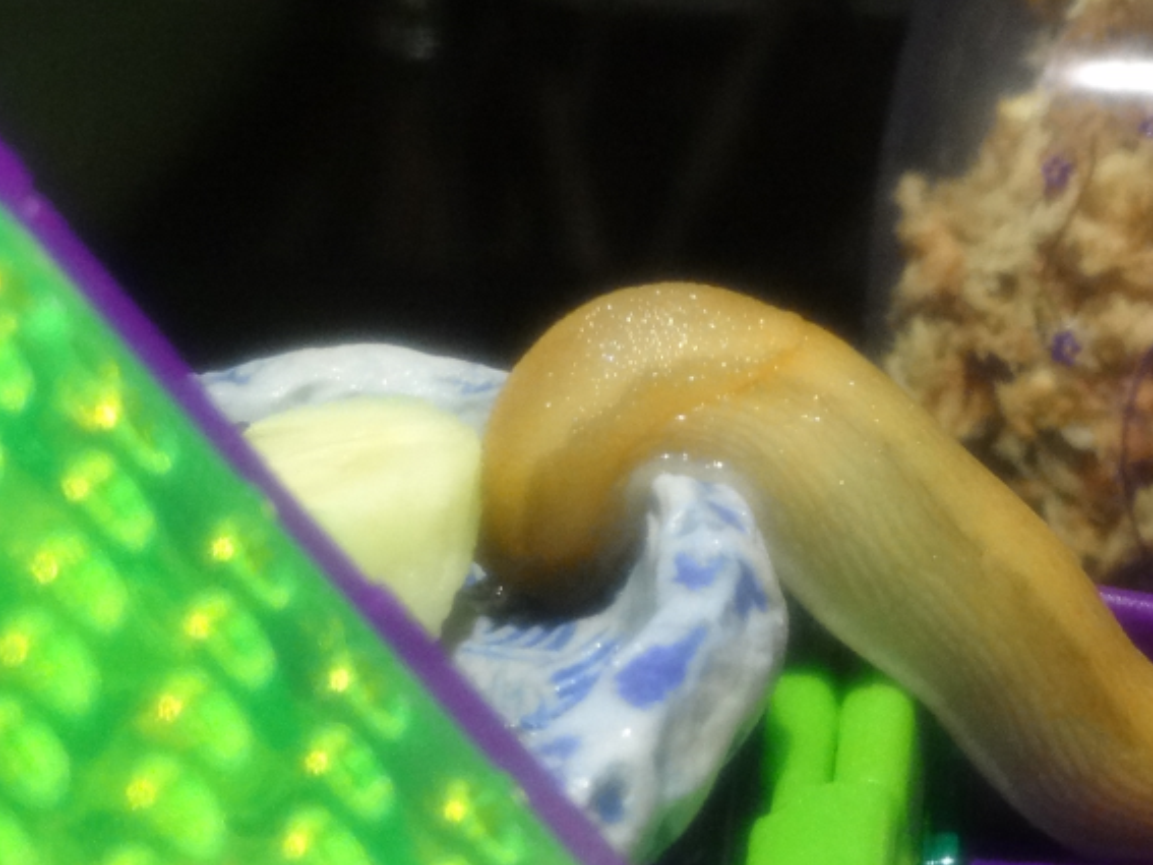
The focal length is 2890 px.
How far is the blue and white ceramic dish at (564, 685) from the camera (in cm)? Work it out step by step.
Edges: (204, 373), (650, 864)
Actual span ≈ 5.4 cm
Span in pixels = √((650 − 204)² + (864 − 373)²) = 663 px
Distance = focal length × actual span ÷ span in pixels = 2890 × 5.4 ÷ 663 = 23.5 cm
